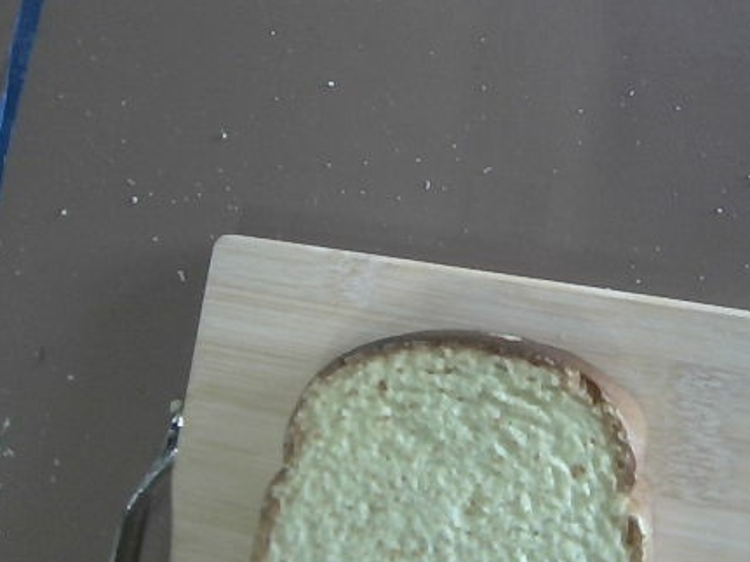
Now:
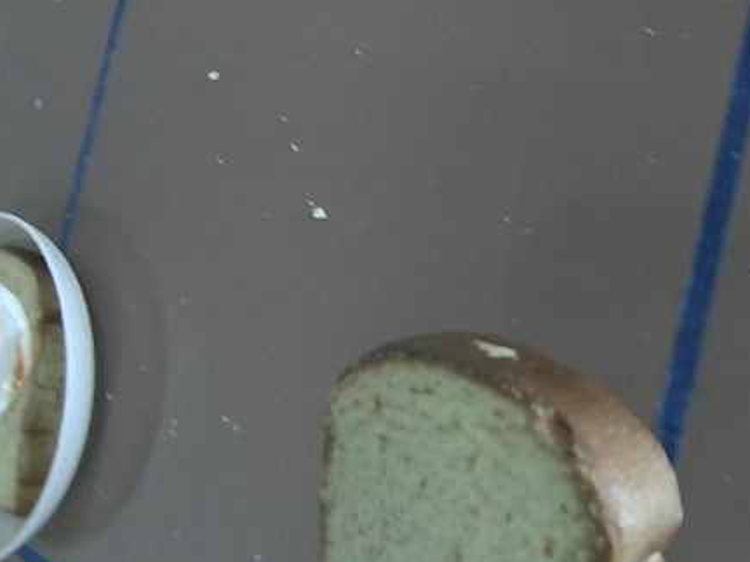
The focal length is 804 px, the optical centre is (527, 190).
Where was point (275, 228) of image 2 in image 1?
out of view
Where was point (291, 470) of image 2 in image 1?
out of view
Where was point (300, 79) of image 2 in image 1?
out of view
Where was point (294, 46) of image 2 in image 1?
out of view
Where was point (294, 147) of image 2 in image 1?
out of view
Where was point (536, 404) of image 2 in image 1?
moved
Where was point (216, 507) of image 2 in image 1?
out of view
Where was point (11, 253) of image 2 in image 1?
out of view
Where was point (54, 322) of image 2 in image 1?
out of view
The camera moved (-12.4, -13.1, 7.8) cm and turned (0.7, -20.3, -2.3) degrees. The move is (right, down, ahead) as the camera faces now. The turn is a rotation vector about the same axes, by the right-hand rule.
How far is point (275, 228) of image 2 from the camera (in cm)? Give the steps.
In image 1: out of view, so can't triangulate
Depth: about 39.8 cm
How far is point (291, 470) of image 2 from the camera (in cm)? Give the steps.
In image 1: out of view, so can't triangulate
Depth: about 37.2 cm
